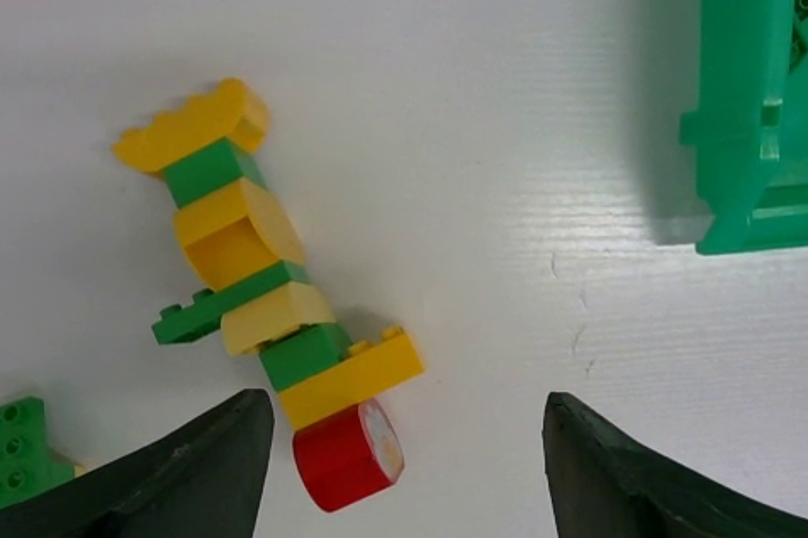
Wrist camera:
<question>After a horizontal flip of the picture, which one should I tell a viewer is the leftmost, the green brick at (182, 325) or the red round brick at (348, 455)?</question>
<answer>the red round brick</answer>
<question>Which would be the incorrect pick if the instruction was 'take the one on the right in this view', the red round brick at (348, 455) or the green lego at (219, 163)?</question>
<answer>the green lego</answer>
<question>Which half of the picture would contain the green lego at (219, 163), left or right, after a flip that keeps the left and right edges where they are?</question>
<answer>left</answer>
